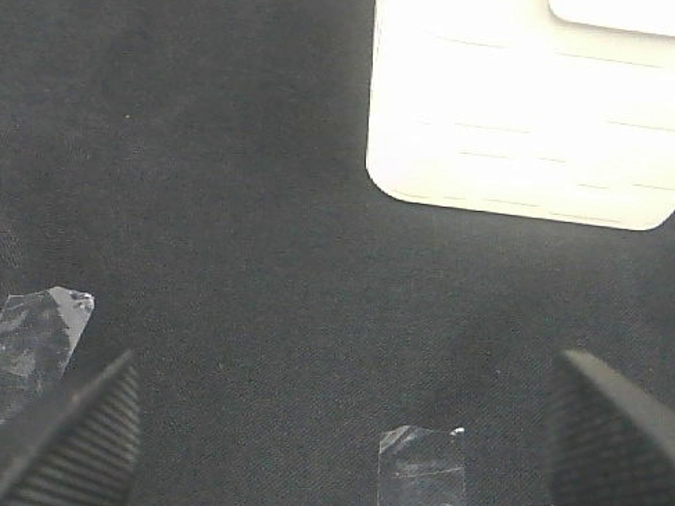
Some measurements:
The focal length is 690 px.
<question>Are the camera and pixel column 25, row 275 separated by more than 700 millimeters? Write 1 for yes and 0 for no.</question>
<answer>0</answer>
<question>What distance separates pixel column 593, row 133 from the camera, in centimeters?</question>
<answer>Estimated at 39.5 centimeters.</answer>
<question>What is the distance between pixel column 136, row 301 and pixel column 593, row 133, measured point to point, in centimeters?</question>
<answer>Estimated: 27.9 centimeters.</answer>
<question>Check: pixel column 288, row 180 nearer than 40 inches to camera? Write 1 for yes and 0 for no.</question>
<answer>1</answer>
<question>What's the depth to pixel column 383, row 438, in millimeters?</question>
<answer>About 368 millimeters.</answer>
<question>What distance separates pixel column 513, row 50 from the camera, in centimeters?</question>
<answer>Its depth is about 34.9 centimeters.</answer>
